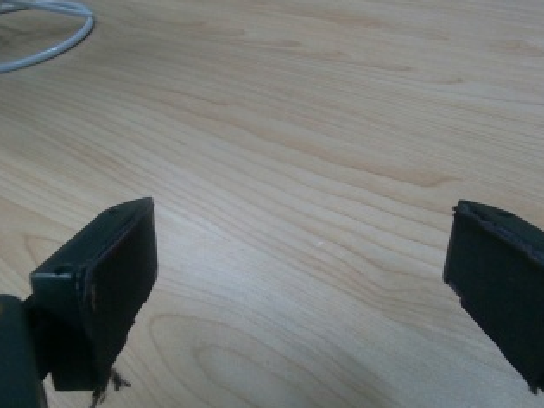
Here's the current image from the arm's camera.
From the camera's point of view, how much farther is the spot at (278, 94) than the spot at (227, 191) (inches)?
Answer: About 2.3 in
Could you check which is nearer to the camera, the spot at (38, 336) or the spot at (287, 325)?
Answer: The spot at (38, 336)
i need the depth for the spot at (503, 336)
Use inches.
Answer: About 3.1 in
